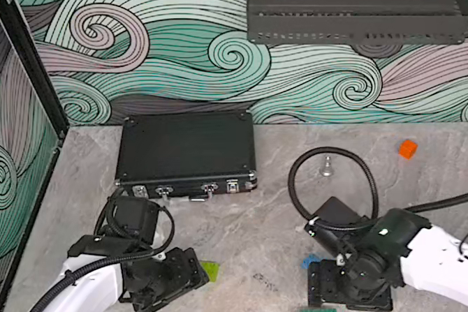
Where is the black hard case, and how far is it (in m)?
(221, 156), 1.105 m
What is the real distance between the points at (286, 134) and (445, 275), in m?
0.736
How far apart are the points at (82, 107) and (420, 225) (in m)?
0.946
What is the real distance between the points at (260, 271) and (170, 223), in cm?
28.1
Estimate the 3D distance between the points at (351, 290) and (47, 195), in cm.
74.0
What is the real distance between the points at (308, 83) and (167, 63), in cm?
32.6
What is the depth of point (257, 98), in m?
1.209
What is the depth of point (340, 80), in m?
1.188
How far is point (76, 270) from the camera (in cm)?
55.7
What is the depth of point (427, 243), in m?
0.571
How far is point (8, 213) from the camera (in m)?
1.046
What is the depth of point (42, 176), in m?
1.195
